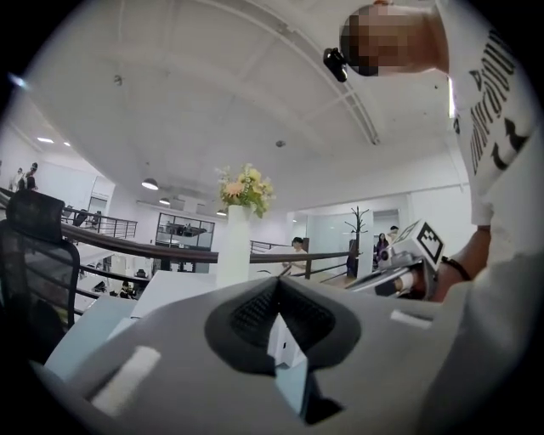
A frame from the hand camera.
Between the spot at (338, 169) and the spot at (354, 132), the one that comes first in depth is the spot at (354, 132).
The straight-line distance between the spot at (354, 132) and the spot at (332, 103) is 94 cm.
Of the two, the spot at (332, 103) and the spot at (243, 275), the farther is the spot at (332, 103).
